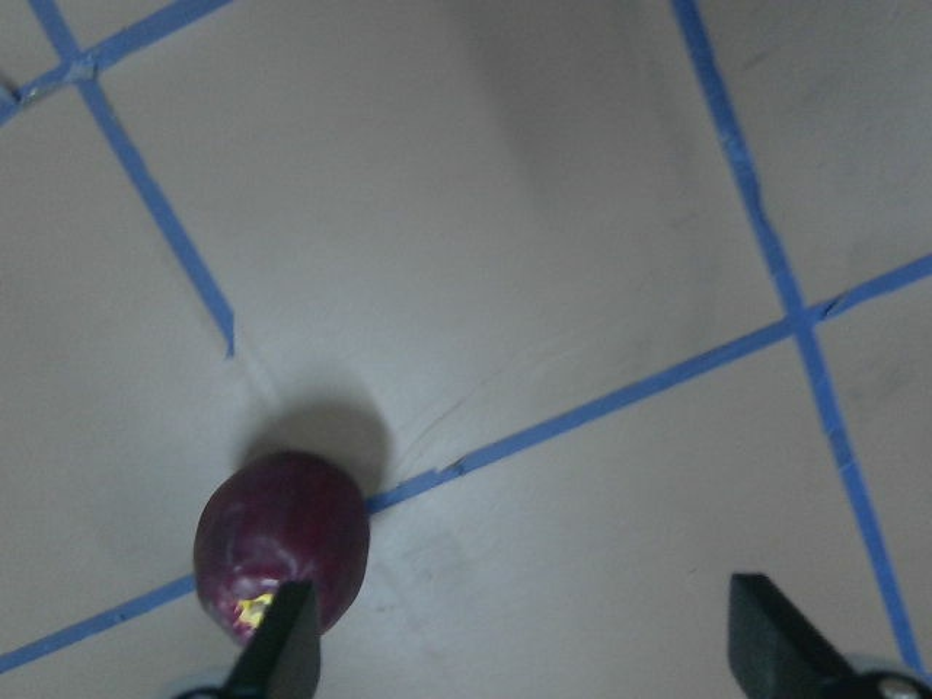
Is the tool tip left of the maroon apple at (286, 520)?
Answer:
nope
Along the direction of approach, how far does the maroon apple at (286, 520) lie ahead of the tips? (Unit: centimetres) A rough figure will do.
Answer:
11 centimetres
